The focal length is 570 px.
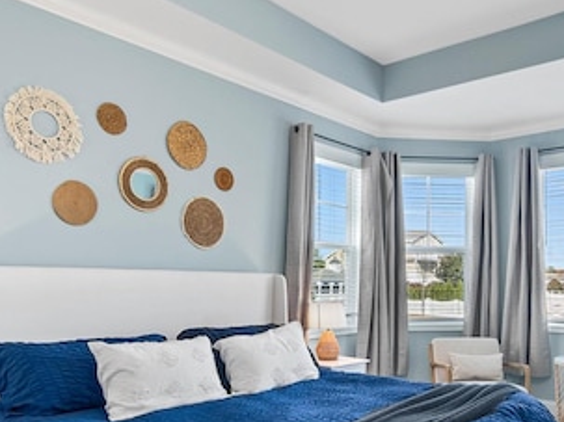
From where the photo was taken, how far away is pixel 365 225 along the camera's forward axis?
204 inches

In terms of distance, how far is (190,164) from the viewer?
13.1 ft

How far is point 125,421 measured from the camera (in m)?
2.37

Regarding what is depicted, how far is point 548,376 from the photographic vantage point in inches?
192

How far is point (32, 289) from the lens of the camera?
3024 millimetres

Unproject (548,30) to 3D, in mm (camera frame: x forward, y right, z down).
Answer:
(3938, 1822, -1212)

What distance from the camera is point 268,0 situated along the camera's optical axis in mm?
3954

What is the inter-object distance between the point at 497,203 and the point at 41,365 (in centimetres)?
431

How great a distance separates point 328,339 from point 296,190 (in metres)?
1.19

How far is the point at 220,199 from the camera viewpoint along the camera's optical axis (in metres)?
4.16

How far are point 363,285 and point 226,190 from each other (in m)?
1.62

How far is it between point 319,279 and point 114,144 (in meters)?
2.15

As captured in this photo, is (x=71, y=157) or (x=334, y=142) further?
(x=334, y=142)

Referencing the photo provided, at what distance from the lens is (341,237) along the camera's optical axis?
5174 mm

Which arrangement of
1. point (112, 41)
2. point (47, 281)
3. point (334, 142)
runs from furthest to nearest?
point (334, 142) → point (112, 41) → point (47, 281)

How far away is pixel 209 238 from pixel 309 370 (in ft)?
4.05

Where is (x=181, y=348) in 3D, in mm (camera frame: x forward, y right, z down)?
(2848, -493, 695)

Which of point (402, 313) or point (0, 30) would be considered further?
point (402, 313)

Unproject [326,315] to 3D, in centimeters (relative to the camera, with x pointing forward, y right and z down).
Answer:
(438, 35, 82)

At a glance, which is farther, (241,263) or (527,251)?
(527,251)

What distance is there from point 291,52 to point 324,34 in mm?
440

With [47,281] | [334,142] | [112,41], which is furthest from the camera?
[334,142]

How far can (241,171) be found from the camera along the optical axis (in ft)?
14.1
